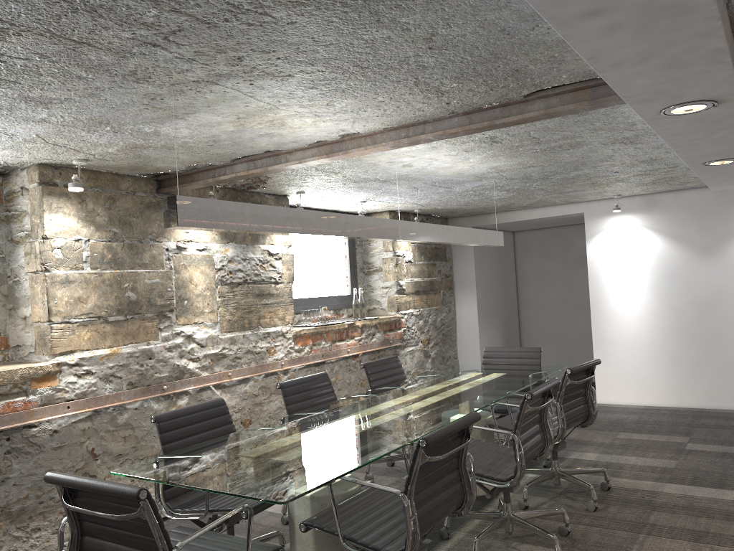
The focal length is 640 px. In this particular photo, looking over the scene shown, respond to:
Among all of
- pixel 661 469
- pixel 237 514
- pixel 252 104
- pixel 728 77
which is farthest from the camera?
pixel 661 469

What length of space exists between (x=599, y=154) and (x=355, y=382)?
290 centimetres

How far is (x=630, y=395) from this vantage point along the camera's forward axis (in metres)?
6.56

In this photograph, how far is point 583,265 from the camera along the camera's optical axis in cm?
814

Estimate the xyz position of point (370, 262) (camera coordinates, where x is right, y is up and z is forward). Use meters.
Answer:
(0.04, 0.13, 6.66)

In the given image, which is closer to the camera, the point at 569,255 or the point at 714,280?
the point at 714,280

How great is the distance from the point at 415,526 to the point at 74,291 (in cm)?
236

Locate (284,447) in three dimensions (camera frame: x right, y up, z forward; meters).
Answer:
(-0.36, -0.74, 2.73)

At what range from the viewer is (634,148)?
159 inches

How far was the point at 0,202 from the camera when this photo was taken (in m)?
3.61

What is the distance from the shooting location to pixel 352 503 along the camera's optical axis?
2681mm

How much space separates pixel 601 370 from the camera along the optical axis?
22.0 ft

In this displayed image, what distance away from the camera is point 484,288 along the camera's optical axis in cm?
770

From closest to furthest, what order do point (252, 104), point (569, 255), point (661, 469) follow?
point (252, 104) → point (661, 469) → point (569, 255)

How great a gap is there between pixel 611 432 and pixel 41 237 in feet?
15.2

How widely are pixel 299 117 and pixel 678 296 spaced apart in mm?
4927

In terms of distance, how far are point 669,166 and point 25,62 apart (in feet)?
14.3

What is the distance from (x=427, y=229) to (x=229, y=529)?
1.98 m

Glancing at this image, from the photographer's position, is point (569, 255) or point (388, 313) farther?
point (569, 255)

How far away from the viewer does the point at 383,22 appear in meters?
1.88

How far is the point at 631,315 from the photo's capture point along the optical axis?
21.5 feet

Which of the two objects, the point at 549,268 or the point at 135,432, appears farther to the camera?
the point at 549,268

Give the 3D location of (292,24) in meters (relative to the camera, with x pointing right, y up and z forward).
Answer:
(-0.22, 0.73, 1.86)
